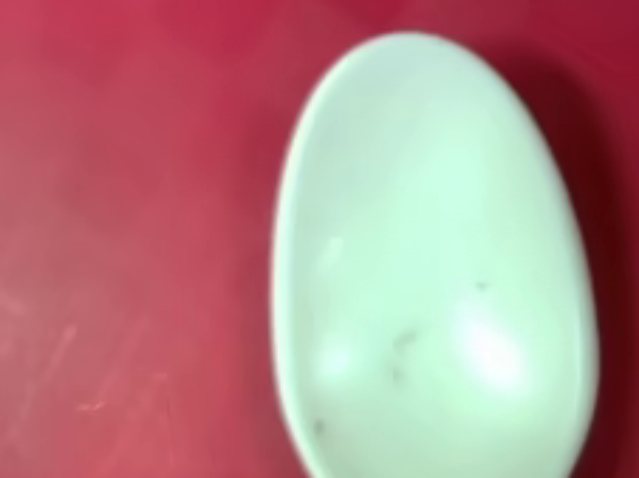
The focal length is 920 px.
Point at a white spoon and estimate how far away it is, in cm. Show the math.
Location: (431, 340)
Edge pixels: (295, 441), (583, 441)
Apparent size = 583 - 295 = 288 px
Real size ≈ 2.9 cm
Distance = focal length × real size / apparent size = 920 × 2.9 / 288 = 9.3 cm
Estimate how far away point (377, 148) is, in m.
0.091
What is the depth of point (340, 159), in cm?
9.2
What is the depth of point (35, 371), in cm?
11.4
